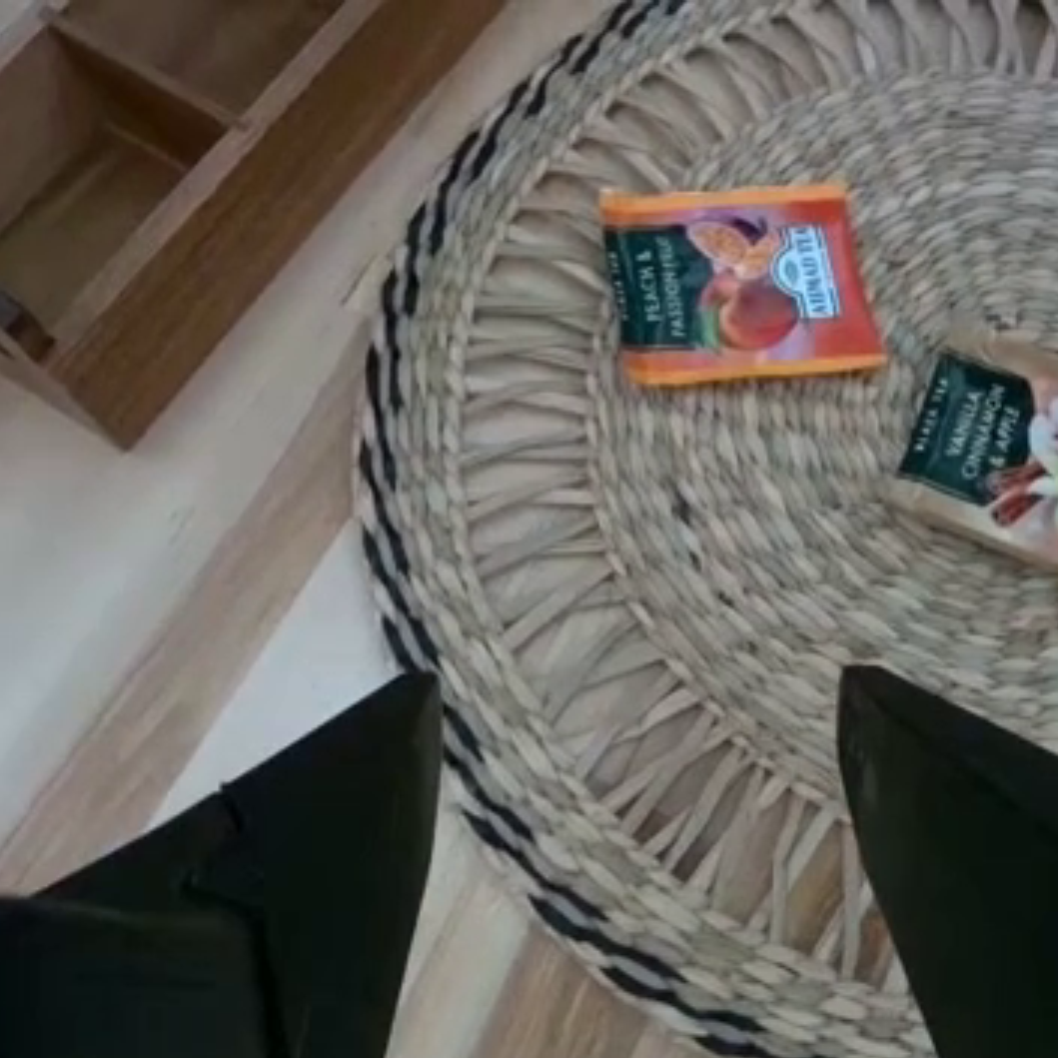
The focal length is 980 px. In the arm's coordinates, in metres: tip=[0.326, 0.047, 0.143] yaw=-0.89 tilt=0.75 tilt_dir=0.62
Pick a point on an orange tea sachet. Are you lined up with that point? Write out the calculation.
Orange tea sachet: pixel (735, 265)
Spot straight below the gripper: (566, 847)
Offset right in the image ≈ 0.047 m
Offset up in the image ≈ 0.160 m
Image right, in the arm's axes = (cos(yaw), sin(yaw)) = (cos(-0.89), sin(-0.89)) = (0.629, -0.777)
Image up, in the arm's axes = (-sin(yaw), cos(yaw)) = (0.777, 0.629)
Move = offset right × image right + offset up × image up = 0.047 × (0.629, -0.777) + 0.160 × (0.777, 0.629) = (0.154, 0.064) m
Target = tip + move = (0.326, 0.047) + (0.154, 0.064) = (0.480, 0.111) m
Distance to move = √(0.154² + 0.064²) = 0.167 m
Lined up (within 0.02 m)? 0.167 ≥ 0.02, so no
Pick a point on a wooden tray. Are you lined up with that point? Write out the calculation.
Wooden tray: pixel (82, 214)
Spot straight below the gripper: (566, 847)
Offset right in the image ≈ -0.145 m
Offset up in the image ≈ 0.177 m
Image right, in the arm's axes = (cos(yaw), sin(yaw)) = (cos(-0.89), sin(-0.89)) = (0.629, -0.777)
Image up, in the arm's axes = (-sin(yaw), cos(yaw)) = (0.777, 0.629)
Move = offset right × image right + offset up × image up = -0.145 × (0.629, -0.777) + 0.177 × (0.777, 0.629) = (0.046, 0.224) m
Target = tip + move = (0.326, 0.047) + (0.046, 0.224) = (0.372, 0.271) m
Distance to move = √(0.046² + 0.224²) = 0.229 m
Lined up (within 0.02 m)? 0.229 ≥ 0.02, so no
